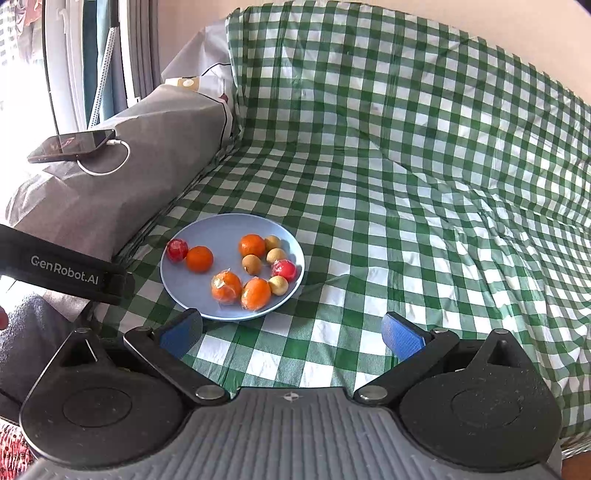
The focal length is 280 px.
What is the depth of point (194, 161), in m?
0.504
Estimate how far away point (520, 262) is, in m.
0.423
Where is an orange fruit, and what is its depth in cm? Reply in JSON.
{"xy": [257, 290], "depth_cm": 32.3}
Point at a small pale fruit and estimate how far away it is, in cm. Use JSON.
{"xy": [277, 284], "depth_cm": 34.0}
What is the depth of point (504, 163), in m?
0.565
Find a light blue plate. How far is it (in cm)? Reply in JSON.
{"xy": [220, 234], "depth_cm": 41.6}
